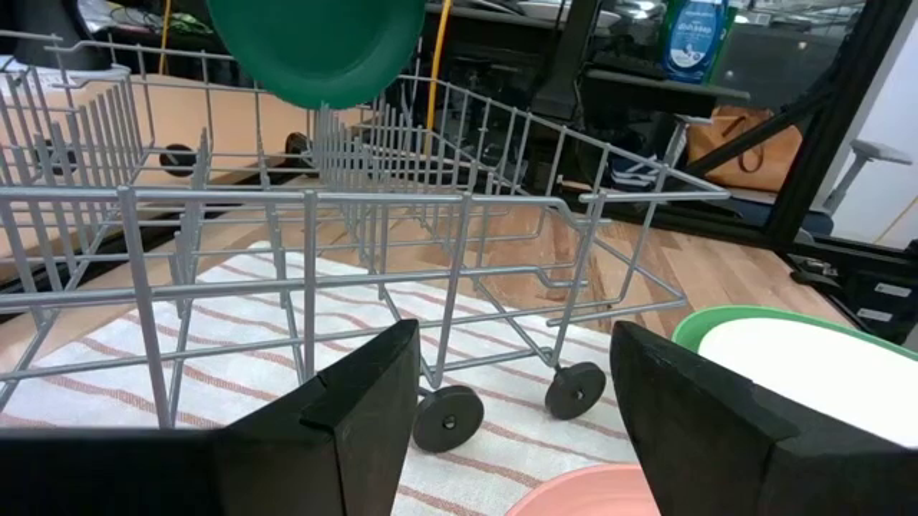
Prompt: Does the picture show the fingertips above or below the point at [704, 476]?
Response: Above

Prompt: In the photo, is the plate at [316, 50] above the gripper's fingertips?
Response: Yes

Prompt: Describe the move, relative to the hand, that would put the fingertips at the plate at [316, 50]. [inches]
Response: Left 5.4 in; up 3.6 in; forward 13.2 in

